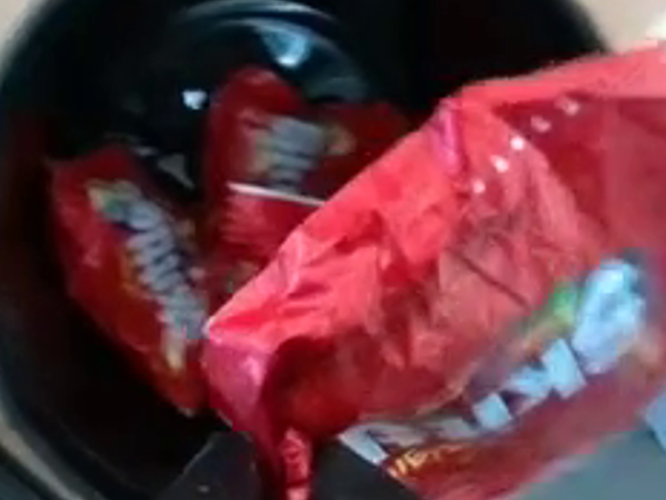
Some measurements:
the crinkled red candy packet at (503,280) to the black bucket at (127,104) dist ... 0.180 metres
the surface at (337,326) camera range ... 0.098 metres
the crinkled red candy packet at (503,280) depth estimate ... 0.105 metres
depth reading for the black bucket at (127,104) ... 0.261 metres
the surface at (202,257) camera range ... 0.261 metres
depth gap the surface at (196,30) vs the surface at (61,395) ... 0.046 metres
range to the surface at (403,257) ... 0.101 metres
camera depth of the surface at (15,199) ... 0.205 metres
